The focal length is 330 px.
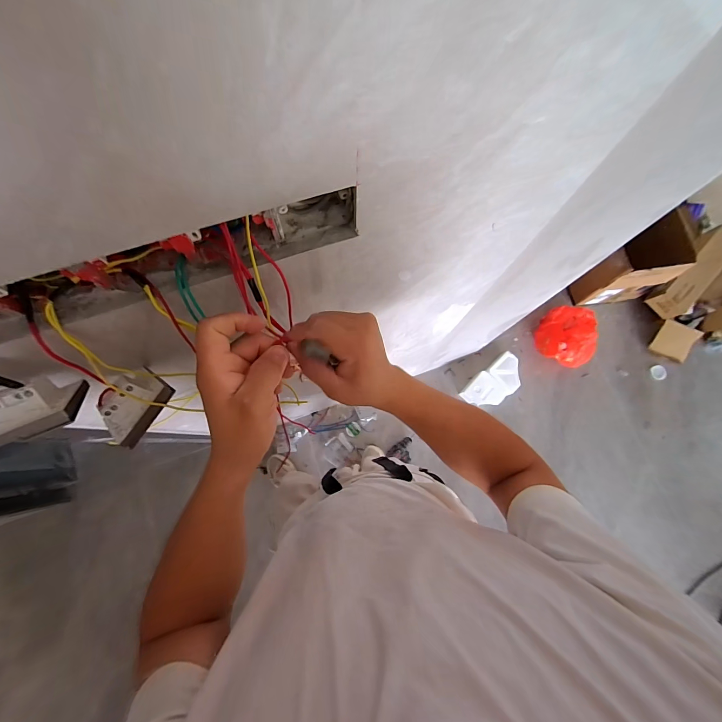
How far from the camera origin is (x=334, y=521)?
0.425 meters

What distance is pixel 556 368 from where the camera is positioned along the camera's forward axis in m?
1.617

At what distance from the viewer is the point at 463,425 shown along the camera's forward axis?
0.376 meters

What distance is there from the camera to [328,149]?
23.4cm

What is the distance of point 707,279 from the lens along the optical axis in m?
1.467

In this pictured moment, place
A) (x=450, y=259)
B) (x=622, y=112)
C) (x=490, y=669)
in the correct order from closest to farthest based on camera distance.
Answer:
(x=490, y=669)
(x=622, y=112)
(x=450, y=259)

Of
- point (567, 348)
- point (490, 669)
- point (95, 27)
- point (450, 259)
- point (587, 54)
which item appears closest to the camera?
point (95, 27)

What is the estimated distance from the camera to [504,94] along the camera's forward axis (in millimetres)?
243

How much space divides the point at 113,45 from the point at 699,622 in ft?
1.506

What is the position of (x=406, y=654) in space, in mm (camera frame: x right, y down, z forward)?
(28, 182, 203)

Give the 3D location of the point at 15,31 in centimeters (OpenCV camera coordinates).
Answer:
(-13.4, -12.8, 12.8)

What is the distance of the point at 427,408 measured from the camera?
1.199ft

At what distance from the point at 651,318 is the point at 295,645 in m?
2.009

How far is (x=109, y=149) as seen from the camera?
0.600 ft

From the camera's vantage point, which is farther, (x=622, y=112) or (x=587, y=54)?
(x=622, y=112)

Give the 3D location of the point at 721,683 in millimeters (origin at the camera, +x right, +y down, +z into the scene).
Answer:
(200, 179, 182)

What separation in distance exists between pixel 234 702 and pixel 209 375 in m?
0.226

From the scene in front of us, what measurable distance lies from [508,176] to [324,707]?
0.450m

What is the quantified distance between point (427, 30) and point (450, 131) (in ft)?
0.274

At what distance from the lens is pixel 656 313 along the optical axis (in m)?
1.553

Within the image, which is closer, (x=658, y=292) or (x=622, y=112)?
(x=622, y=112)

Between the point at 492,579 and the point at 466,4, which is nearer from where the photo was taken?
the point at 466,4

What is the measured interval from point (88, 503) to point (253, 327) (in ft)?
5.717
